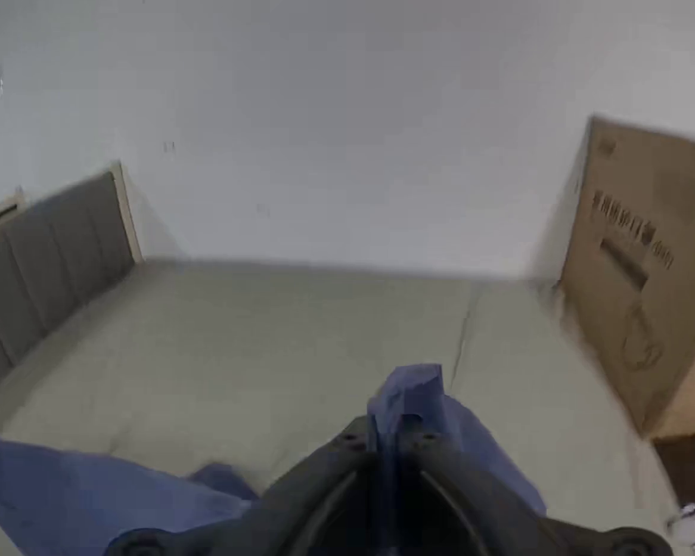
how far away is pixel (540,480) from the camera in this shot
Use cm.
Estimated at 38.7 centimeters.
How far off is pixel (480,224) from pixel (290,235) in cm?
About 56.8 centimeters apart.
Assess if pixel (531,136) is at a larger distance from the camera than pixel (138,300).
no
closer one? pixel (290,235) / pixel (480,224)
Pixel (480,224) is closest.
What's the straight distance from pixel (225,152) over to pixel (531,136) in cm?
Just about 87.9 centimeters.
